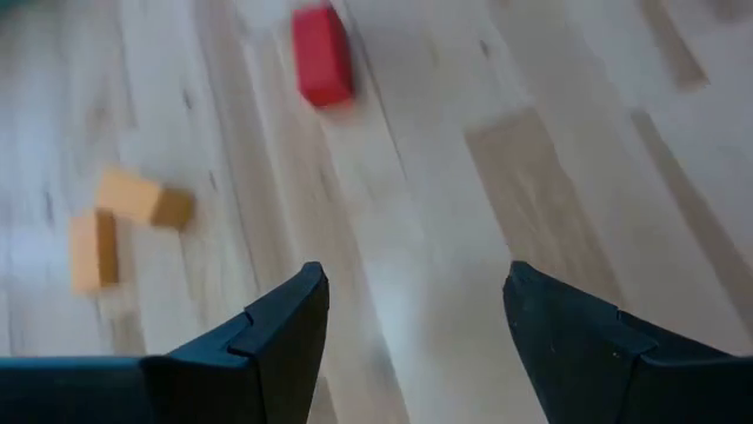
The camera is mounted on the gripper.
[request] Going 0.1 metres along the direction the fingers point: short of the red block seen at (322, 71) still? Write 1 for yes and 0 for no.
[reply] 1
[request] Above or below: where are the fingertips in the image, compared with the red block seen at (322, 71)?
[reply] below
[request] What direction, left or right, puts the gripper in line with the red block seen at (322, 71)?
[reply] left
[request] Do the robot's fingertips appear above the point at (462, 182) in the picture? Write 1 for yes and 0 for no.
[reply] 0
